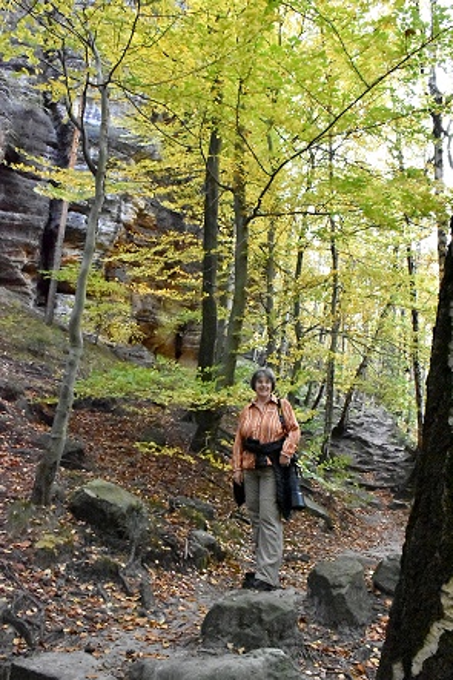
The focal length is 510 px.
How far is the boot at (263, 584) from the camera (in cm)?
379.0
